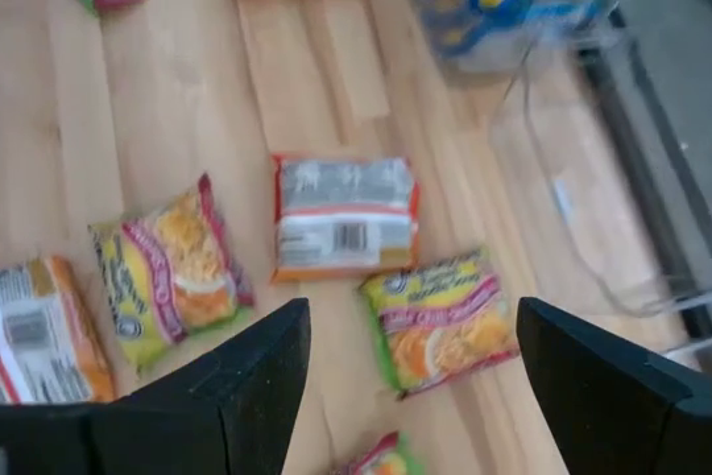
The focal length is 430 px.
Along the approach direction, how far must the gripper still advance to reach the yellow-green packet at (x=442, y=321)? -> 22.9 cm
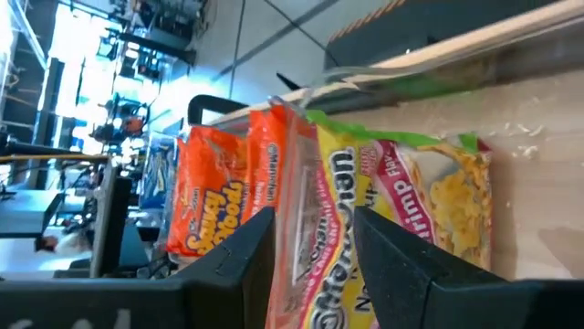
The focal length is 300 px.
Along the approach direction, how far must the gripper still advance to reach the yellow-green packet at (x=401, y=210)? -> 3.4 cm
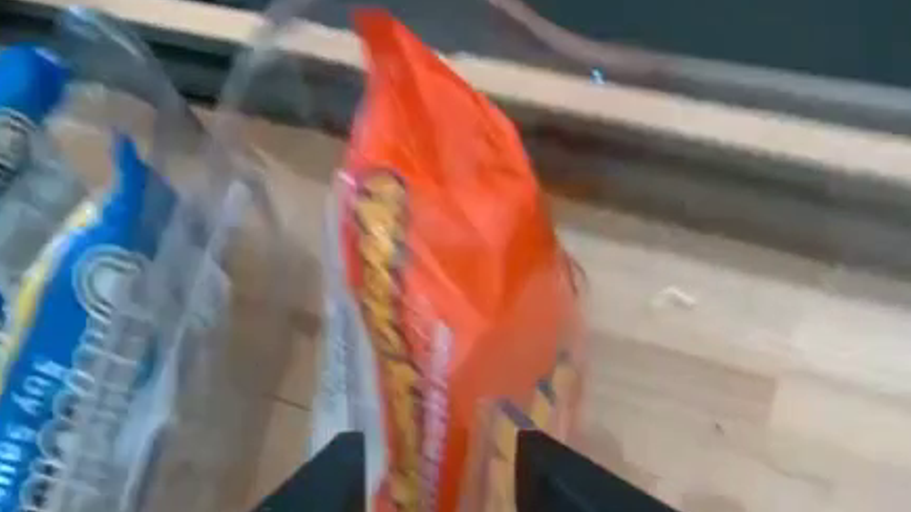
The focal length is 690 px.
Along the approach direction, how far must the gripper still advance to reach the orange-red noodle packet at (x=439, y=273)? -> 1.1 cm
